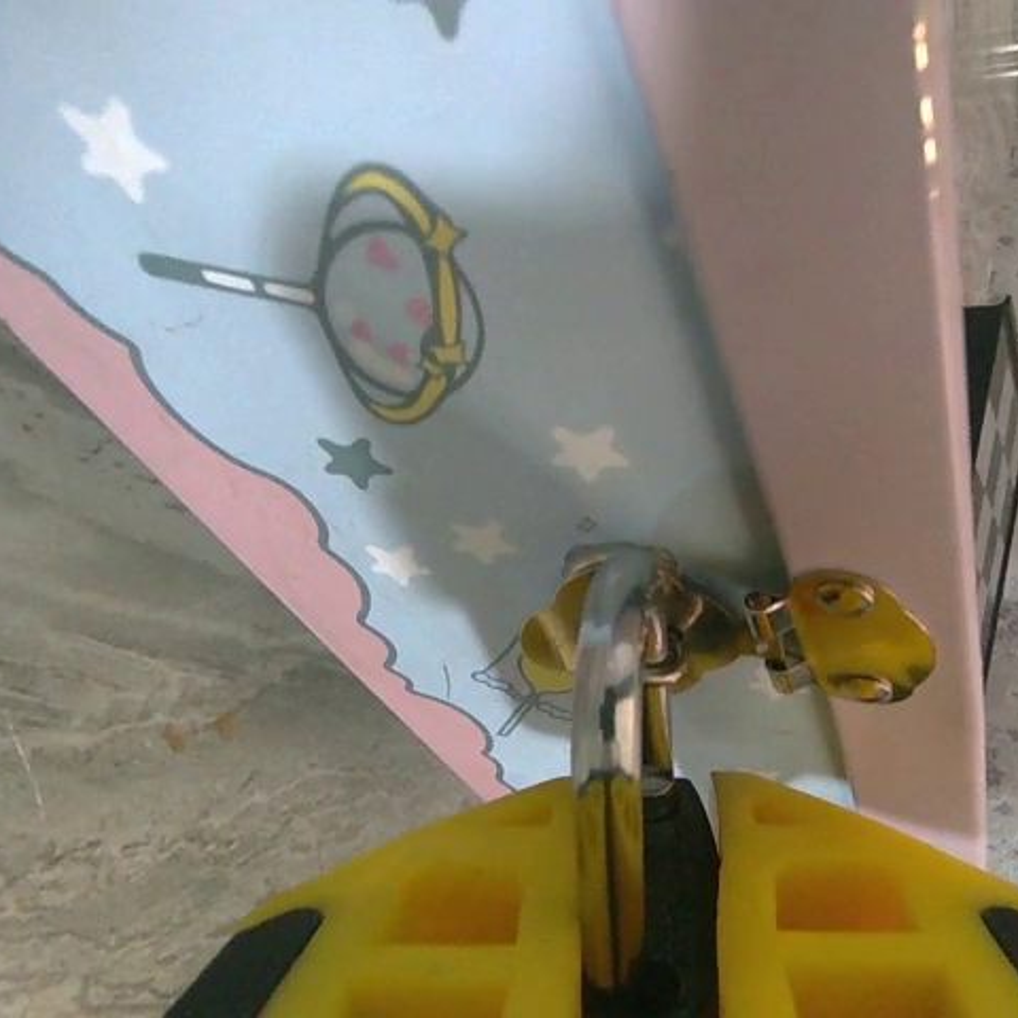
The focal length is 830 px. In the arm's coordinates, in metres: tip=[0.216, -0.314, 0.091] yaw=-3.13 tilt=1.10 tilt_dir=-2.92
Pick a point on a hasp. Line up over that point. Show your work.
Hasp: pixel (847, 637)
Going straight down, the gripper lands at: (198, 674)
Gap right in the picture ≈ 0.007 m
Gap up in the picture ≈ 0.023 m
Picture right, in the arm's axes = (cos(yaw), sin(yaw)) = (cos(-3.13), sin(-3.13)) = (-1.000, -0.012)
Picture up, in the arm's axes = (-sin(yaw), cos(yaw)) = (0.012, -1.000)
Move = gap right × picture right + gap up × picture up = 0.007 × (-1.000, -0.012) + 0.023 × (0.012, -1.000) = (-0.007, -0.023) m
New position = tip + move = (0.216, -0.314) + (-0.007, -0.023) = (0.209, -0.337) m
Length of the move = √((-0.007)² + (-0.023)²) = 0.024 m
Lined up before moving (within 0.02 m)? 0.024 ≥ 0.02, so no
